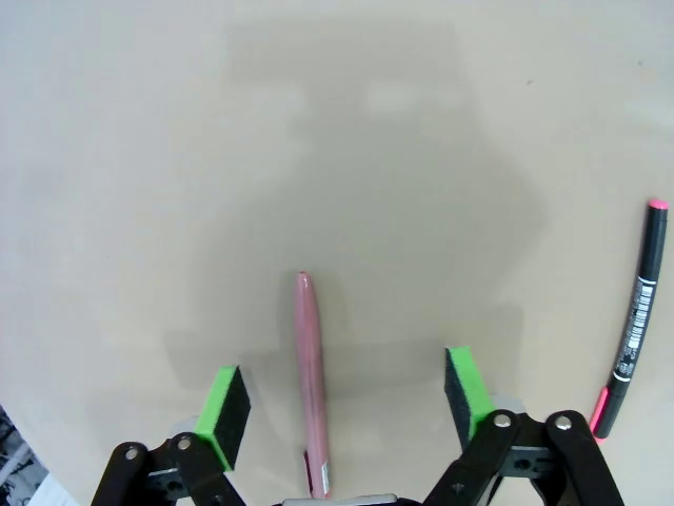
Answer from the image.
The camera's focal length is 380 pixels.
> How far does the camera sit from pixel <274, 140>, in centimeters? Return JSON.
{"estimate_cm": 12.4}
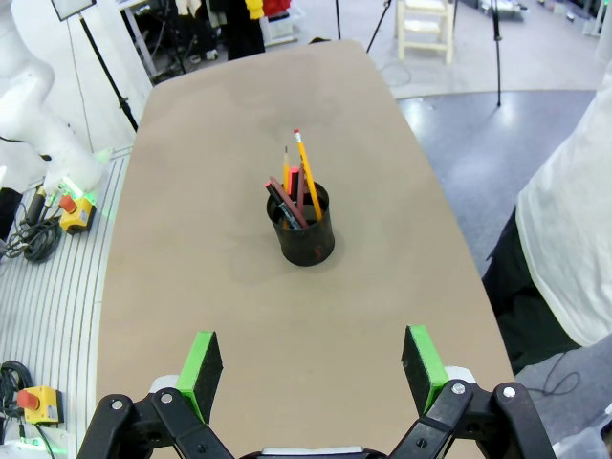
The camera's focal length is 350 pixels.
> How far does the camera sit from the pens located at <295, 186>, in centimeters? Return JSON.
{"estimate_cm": 45.8}
